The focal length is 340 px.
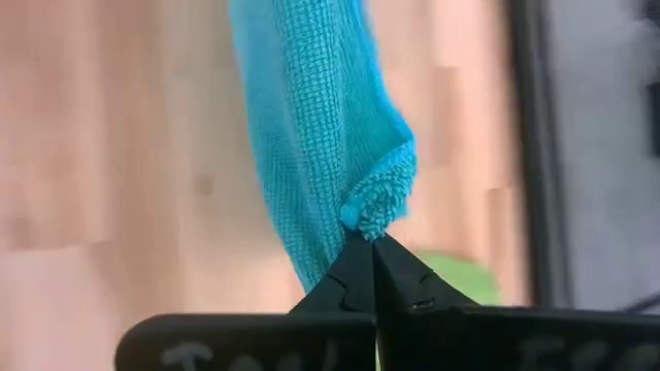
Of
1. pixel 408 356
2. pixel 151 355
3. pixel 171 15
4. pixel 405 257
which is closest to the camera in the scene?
pixel 151 355

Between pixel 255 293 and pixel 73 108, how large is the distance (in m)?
0.157

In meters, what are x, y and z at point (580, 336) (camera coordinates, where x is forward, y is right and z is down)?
(0.035, 0.026, 0.016)

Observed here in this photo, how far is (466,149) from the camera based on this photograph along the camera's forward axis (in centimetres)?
30.9

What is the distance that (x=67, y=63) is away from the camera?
19.1 centimetres

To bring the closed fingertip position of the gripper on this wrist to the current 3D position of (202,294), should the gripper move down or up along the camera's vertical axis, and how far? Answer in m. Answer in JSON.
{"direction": "down", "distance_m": 0.050}

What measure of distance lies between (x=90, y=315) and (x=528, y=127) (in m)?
0.390

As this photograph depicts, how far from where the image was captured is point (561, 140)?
362 millimetres

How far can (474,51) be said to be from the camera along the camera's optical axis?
317 mm

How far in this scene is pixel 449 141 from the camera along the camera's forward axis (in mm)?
301

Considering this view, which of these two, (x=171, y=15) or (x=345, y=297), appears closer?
(x=345, y=297)

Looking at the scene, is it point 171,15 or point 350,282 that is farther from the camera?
point 171,15

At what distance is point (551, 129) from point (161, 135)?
1.192ft

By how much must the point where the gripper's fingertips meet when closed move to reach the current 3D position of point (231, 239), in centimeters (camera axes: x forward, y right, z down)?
(11.5, -7.7, 1.6)

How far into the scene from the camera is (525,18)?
32.9cm

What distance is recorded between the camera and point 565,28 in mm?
371

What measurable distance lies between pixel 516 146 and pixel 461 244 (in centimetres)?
11.9

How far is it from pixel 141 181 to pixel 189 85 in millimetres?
69

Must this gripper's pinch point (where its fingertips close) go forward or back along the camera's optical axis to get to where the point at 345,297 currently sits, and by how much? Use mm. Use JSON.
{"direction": "back", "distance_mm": 45}

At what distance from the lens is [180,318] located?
0.035 meters

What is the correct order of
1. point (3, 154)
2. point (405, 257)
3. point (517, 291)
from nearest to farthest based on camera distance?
point (405, 257), point (3, 154), point (517, 291)

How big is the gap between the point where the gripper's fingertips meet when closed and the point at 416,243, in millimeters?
187

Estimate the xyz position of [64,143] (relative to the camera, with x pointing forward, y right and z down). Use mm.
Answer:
(189, -152, -26)

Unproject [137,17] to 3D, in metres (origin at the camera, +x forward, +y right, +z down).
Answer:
(0.206, -0.120, -0.106)

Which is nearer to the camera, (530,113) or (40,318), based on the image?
(40,318)

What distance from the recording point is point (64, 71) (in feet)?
0.624

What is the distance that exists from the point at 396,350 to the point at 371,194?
5.3cm
